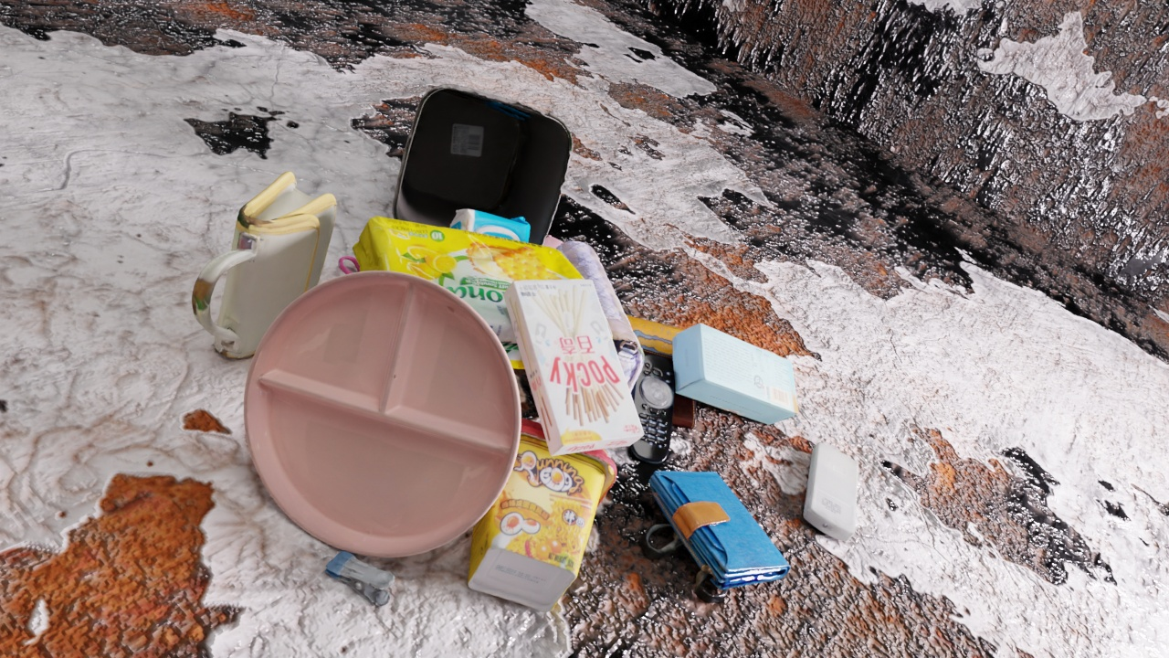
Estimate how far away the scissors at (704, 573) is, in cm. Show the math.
Edge pixels: (650, 526), (718, 603)
Real size parallel to the image plane ~ 10.3 cm
Apparent size = sqrt((718 - 650)**2 + (603 - 526)**2) = 103 px
Focal length ~ 840 px
Distance from the camera = focal length * real size / apparent size = 840 * 10.3 / 103 = 84.0 cm
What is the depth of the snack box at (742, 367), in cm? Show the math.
Edge pixels: (672, 352), (796, 396)
Real size parallel to the image plane ~ 16.0 cm
Apparent size = sqrt((796 - 672)**2 + (396 - 352)**2) = 132 px
Distance from the camera = focal length * real size / apparent size = 840 * 16.0 / 132 = 101.8 cm
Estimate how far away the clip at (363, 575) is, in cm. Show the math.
Edge pixels: (329, 561), (389, 600)
Real size parallel to the image plane ~ 5.6 cm
Apparent size = sqrt((389 - 329)**2 + (600 - 561)**2) = 72 px
Distance from the camera = focal length * real size / apparent size = 840 * 5.6 / 72 = 65.3 cm
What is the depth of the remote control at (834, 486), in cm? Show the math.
Edge pixels: (838, 449), (827, 534)
Real size parallel to the image plane ~ 10.0 cm
Apparent size = sqrt((838 - 827)**2 + (534 - 449)**2) = 86 px
Distance from the camera = focal length * real size / apparent size = 840 * 10.0 / 86 = 97.7 cm
